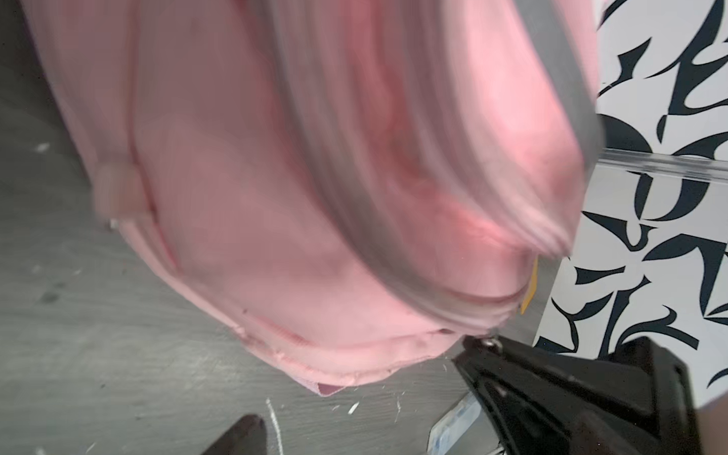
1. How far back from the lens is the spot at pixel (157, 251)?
134 mm.
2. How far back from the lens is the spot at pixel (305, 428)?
264 mm.
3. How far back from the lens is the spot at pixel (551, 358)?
135 mm.
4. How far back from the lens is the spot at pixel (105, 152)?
127 mm.
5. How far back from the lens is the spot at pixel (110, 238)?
156 mm.
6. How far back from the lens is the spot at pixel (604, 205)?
795 mm.
